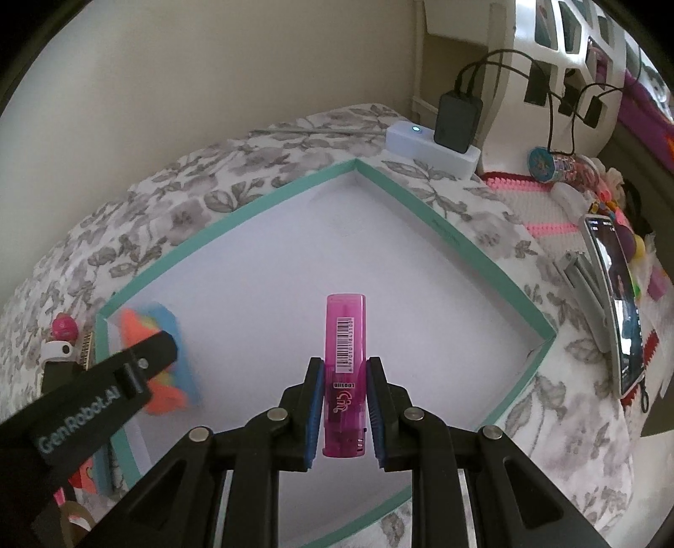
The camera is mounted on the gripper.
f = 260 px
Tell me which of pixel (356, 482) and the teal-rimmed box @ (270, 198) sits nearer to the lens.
pixel (356, 482)
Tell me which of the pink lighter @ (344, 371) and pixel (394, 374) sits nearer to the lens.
the pink lighter @ (344, 371)
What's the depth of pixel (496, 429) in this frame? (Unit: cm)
approximately 6.5 cm
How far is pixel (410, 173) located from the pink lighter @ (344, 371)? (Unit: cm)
approximately 23.8 cm
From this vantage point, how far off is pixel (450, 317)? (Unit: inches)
approximately 6.6 in
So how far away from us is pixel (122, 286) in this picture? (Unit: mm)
approximately 207 mm
